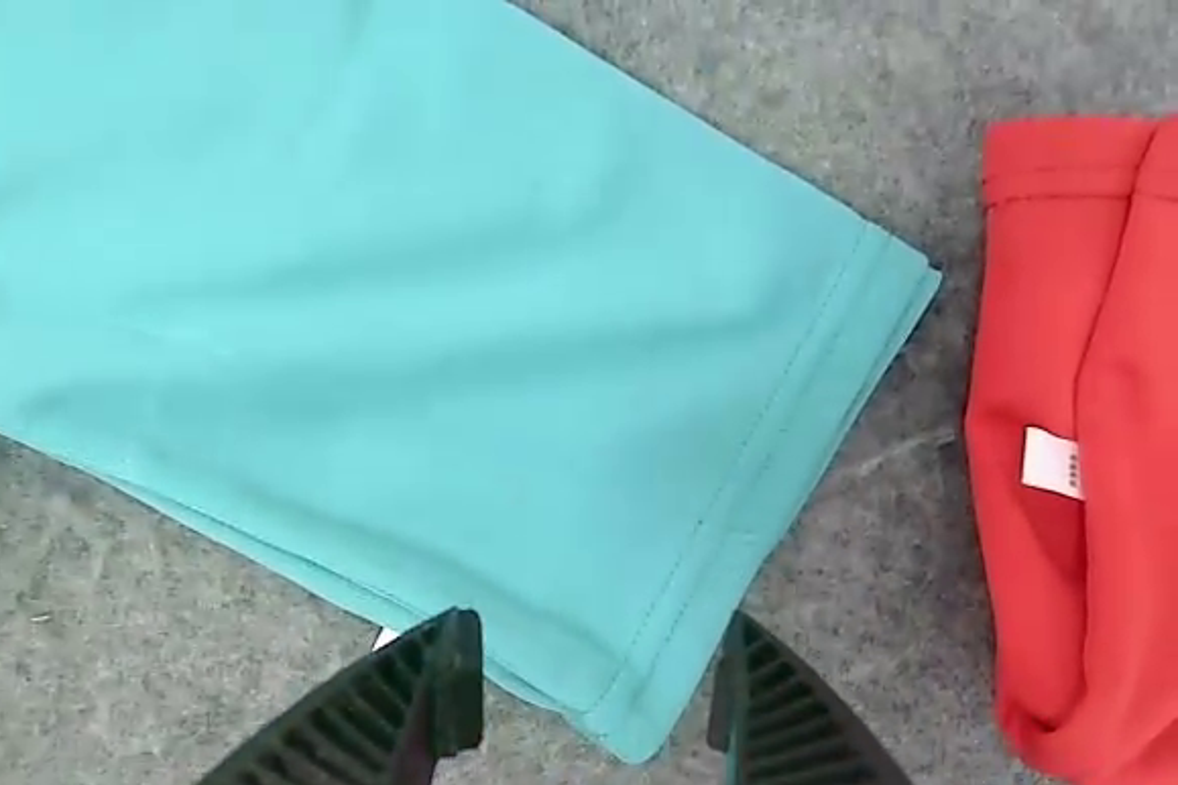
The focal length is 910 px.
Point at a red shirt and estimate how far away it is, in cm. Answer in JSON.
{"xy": [1075, 450], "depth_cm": 21.5}
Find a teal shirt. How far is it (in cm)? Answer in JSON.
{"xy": [639, 722], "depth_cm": 22.9}
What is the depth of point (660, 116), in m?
0.225
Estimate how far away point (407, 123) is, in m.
0.218
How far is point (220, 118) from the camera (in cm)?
21.3
